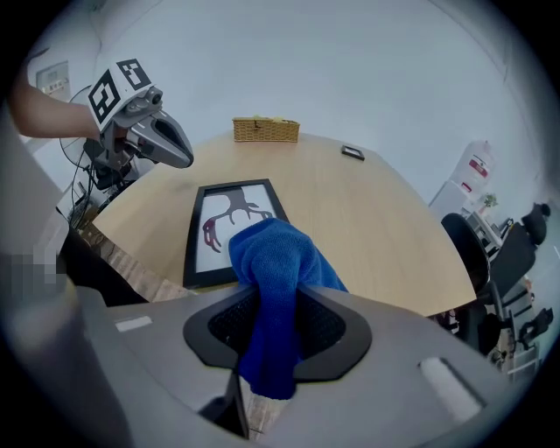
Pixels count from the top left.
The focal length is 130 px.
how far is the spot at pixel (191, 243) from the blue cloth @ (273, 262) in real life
Looks like 13.4 cm.
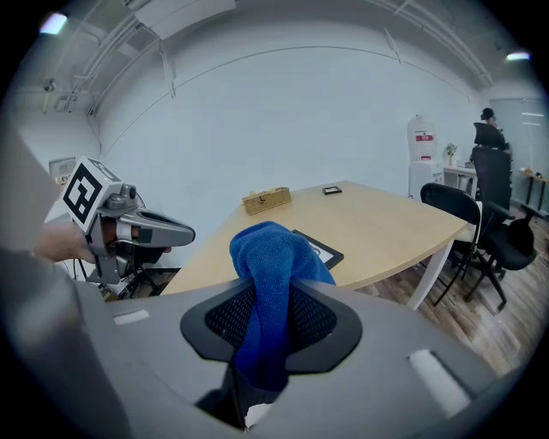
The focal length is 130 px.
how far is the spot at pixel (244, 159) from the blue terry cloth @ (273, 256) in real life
Looks like 115.3 cm.
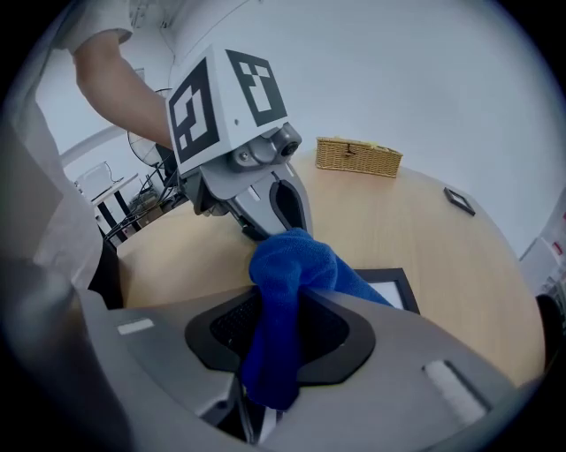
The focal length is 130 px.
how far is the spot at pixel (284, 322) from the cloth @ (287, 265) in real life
Looks like 4.1 cm.
